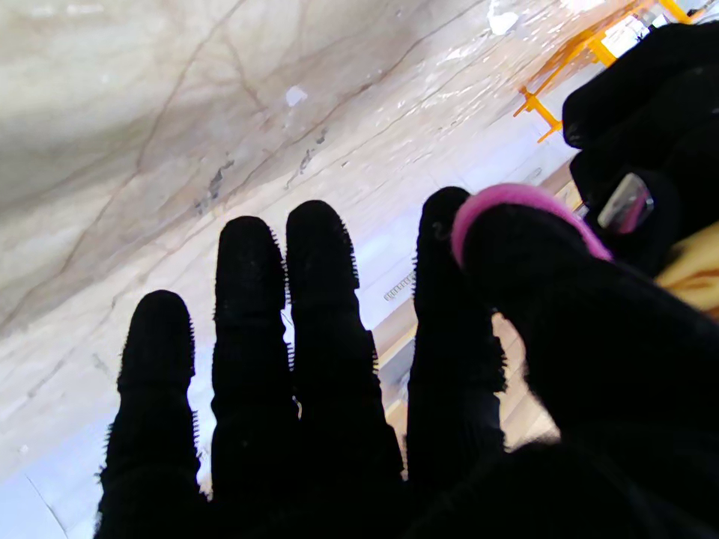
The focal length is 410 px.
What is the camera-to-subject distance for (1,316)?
0.427 feet

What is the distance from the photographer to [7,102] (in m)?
0.07

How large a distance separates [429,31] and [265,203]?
107mm

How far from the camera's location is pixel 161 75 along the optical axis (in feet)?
0.31

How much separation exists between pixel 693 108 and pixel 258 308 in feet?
0.40

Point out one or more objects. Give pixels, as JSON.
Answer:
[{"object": "pink band", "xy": [509, 198]}]

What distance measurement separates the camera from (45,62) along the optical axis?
0.07m

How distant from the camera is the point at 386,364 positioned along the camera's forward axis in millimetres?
530

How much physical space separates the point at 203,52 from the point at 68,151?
4.0cm

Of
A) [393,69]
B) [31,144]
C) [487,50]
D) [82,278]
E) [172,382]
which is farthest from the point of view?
[487,50]

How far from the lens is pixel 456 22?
0.18m

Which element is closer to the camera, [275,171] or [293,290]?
[293,290]

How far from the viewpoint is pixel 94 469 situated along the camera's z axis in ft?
1.28

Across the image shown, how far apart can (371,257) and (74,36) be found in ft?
1.73

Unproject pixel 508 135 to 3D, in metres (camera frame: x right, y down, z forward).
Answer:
(0.238, -0.217, 0.673)

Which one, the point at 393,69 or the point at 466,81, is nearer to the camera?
the point at 393,69

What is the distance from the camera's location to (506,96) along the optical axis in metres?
0.39

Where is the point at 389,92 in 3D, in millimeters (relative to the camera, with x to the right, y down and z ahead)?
(14, -83, 193)
